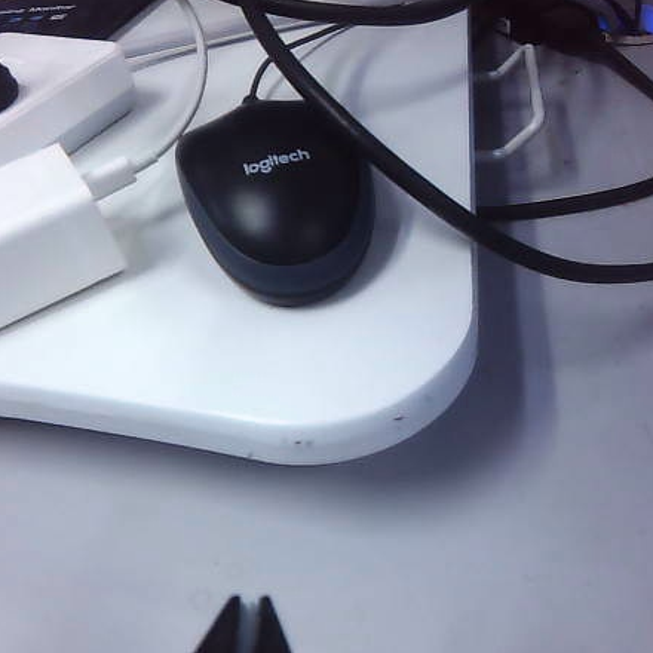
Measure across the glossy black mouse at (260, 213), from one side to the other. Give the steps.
True span ≈ 5.3 cm
Edge pixels: (214, 257), (341, 139)
Span in the image = √((341 - 214)² + (257 - 139)²) = 173 px
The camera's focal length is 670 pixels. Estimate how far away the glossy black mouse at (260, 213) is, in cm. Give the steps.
Distance from the camera = focal length × true span / span in the image = 670 × 5.3 / 173 = 20.5 cm
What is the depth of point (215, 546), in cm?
21.5
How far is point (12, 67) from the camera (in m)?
0.29
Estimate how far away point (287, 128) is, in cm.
20.9
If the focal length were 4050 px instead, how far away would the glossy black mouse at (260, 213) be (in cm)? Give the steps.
Distance from the camera = focal length × true span / span in the image = 4050 × 5.3 / 173 = 124.1 cm
